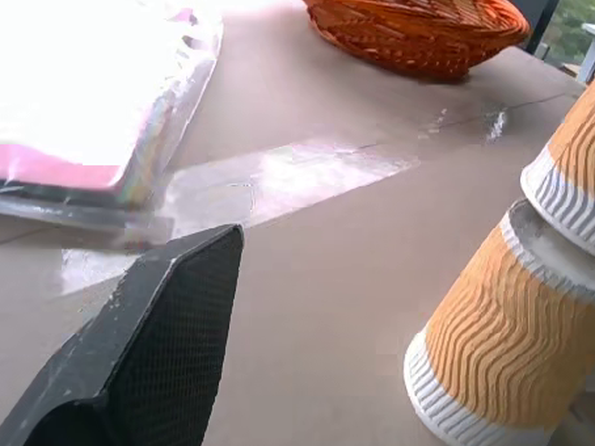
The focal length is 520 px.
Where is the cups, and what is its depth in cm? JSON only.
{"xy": [520, 339], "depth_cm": 17.7}
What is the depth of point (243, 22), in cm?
48.7
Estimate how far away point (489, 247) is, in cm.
18.8
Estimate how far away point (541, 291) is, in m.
0.17
